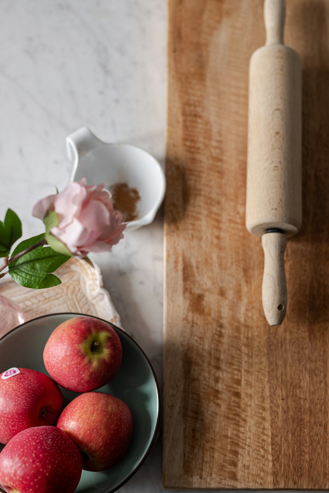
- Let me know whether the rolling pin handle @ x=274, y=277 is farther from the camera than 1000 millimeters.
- No.
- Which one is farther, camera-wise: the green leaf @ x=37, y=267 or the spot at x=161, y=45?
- The spot at x=161, y=45.
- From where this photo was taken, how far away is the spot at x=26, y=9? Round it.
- ~88 centimeters.
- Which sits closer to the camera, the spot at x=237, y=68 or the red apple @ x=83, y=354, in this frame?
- The red apple @ x=83, y=354.
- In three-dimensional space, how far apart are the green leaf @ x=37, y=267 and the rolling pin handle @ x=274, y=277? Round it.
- ~28 centimeters.
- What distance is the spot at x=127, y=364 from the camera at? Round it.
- ~68 centimeters.
